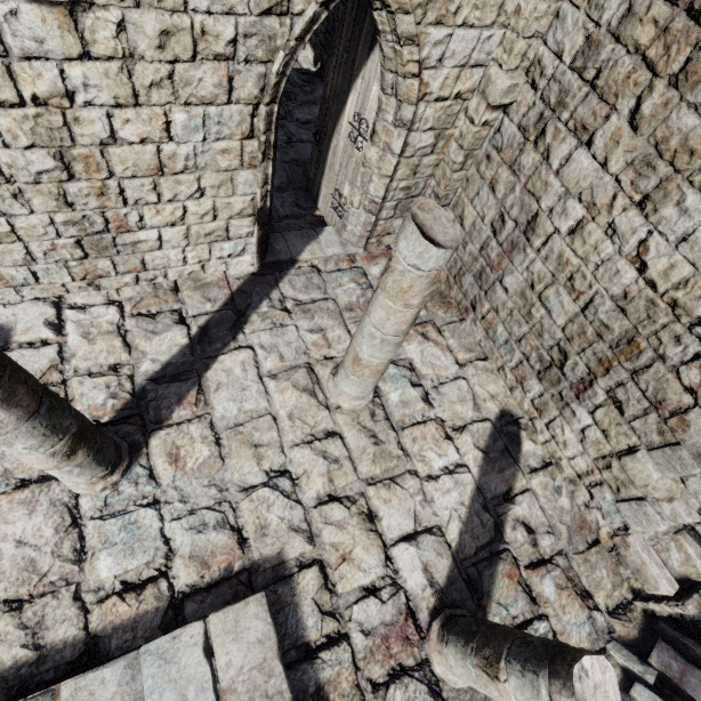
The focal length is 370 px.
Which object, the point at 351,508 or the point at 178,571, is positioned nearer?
the point at 178,571

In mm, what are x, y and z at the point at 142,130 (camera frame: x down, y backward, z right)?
(-2496, -4104, -2365)

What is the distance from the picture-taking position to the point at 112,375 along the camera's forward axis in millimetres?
5150

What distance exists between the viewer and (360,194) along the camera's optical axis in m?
6.33

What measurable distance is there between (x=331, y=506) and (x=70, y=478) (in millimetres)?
3001

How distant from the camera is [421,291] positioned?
3.33 meters

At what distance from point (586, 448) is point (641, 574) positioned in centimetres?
171

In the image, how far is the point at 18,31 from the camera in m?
3.09

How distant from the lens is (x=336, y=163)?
6494 millimetres

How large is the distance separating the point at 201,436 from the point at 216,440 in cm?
20

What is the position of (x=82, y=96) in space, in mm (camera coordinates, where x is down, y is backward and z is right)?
(-2562, -3638, -2699)

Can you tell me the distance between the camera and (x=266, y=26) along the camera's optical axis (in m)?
3.73

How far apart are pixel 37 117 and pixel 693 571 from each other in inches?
366

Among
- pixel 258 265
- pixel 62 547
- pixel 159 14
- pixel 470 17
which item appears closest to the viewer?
pixel 159 14

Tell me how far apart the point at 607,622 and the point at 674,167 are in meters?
5.59

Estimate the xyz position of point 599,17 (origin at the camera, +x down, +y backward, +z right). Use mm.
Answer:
(-3640, -3993, 2725)

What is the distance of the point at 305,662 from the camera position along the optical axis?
4.02 meters

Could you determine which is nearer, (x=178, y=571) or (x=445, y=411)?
(x=178, y=571)

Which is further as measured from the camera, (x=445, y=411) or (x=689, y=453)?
(x=445, y=411)

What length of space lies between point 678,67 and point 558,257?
6.79 ft

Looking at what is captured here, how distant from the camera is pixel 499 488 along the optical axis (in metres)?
5.52

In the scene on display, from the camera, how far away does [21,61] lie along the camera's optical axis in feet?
10.7

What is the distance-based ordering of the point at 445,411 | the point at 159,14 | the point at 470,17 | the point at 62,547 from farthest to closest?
the point at 445,411 > the point at 470,17 > the point at 62,547 > the point at 159,14
